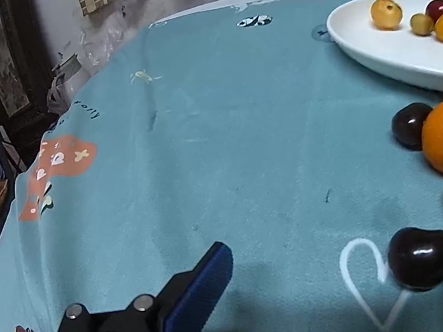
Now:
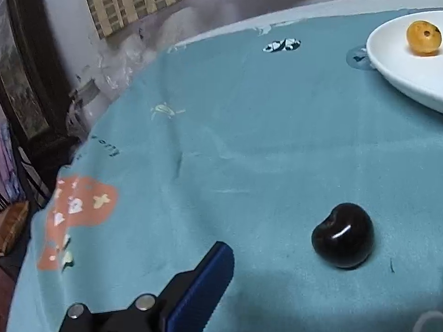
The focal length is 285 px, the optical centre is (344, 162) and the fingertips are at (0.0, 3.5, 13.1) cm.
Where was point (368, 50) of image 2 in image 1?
[328, 24]
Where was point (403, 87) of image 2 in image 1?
[356, 54]
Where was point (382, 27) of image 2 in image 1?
[347, 5]
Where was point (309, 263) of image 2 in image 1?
[254, 195]
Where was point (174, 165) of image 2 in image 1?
[149, 121]
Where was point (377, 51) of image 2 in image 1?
[338, 25]
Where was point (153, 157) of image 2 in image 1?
[130, 116]
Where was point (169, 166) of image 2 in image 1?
[144, 122]
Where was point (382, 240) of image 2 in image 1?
[320, 178]
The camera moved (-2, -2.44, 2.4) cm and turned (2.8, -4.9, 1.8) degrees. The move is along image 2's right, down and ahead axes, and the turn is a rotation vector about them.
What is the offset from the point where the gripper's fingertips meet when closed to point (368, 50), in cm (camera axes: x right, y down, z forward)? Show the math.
Match in image 1: (328, 24)
Lens distortion: too large to triangulate
Depth ≈ 24.4 cm
Right of the camera ≈ 2.2 cm
Down from the camera ≈ -10.2 cm
From the fingertips = (right, down, depth) − fingertips = (2.2, -10.2, 24.4) − (0.0, 3.5, 13.1) = (2.2, -13.7, 11.3) cm
Between the fingers? no
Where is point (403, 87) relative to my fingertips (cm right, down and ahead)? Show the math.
Match in image 1: (356, 54)
Lens distortion: too large to triangulate
Depth ≈ 20.1 cm
Right of the camera ≈ 4.4 cm
Down from the camera ≈ -5.5 cm
From the fingertips = (right, down, depth) − fingertips = (4.4, -5.5, 20.1) − (0.0, 3.5, 13.1) = (4.4, -9.0, 7.0) cm
Between the fingers? no
